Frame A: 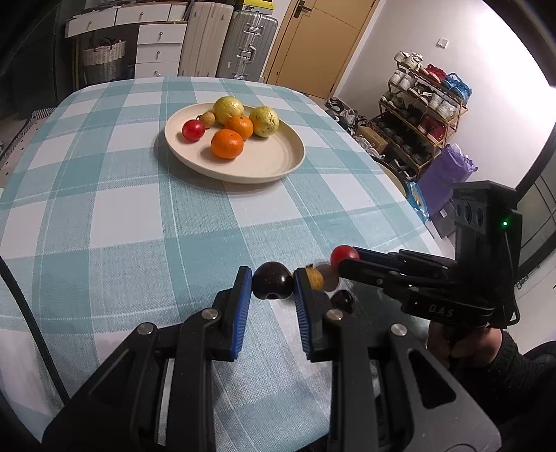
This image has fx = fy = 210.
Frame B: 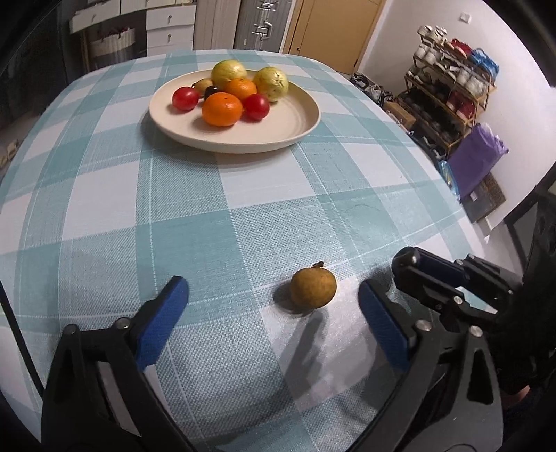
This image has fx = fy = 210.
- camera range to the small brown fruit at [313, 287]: 11.6 cm
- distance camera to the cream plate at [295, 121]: 24.4 cm
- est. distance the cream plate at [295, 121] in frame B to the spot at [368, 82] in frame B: 236.2 cm
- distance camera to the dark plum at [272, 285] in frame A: 11.0 cm
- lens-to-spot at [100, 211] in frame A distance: 16.7 cm
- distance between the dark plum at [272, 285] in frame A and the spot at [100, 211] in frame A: 19.0 cm
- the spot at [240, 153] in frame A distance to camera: 26.3 cm
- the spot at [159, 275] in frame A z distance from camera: 15.7 cm
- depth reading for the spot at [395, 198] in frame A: 37.4 cm
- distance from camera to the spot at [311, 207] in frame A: 26.9 cm
